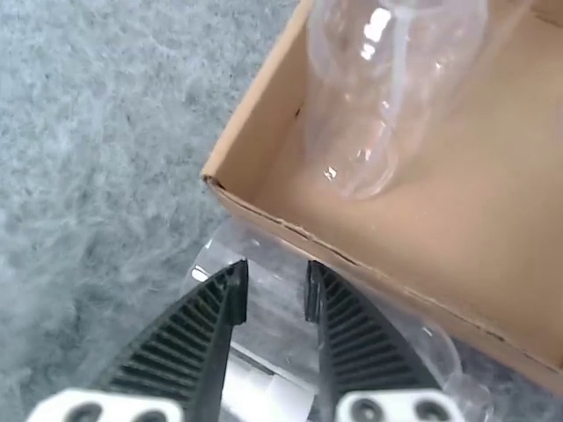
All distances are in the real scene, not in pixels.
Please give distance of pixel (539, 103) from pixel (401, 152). Approx. 7.3 cm
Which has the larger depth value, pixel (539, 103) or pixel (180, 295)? Pixel (539, 103)
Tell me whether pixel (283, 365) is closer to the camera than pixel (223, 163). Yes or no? No
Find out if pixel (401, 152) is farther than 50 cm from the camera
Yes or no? No
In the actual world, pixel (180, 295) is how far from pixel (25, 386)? Approx. 7.0 cm
